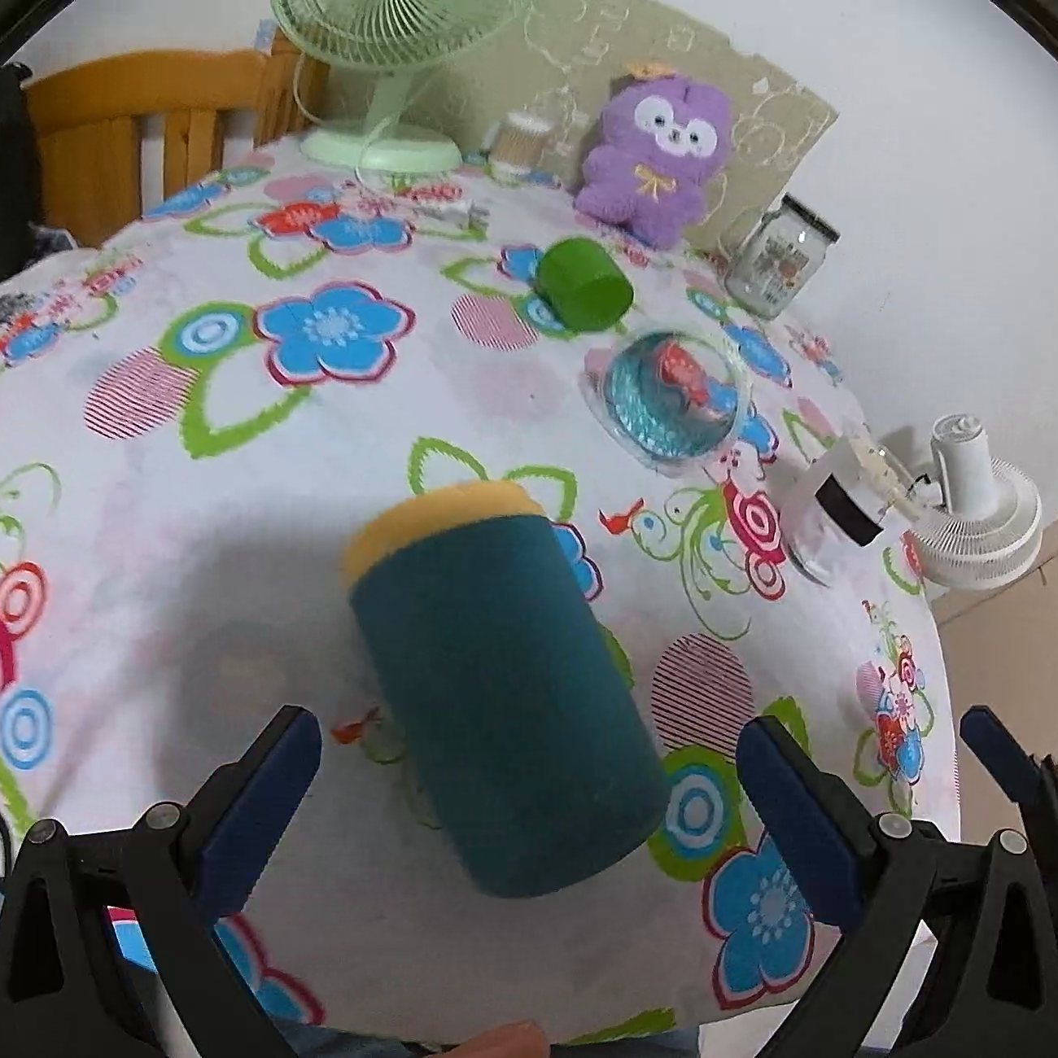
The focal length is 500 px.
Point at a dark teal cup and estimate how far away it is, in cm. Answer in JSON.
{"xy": [531, 751], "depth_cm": 10.8}
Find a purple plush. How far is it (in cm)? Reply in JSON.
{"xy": [631, 170], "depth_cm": 37.5}
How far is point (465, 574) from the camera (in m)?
0.122
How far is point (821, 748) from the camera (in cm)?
21.2
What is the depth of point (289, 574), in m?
0.162
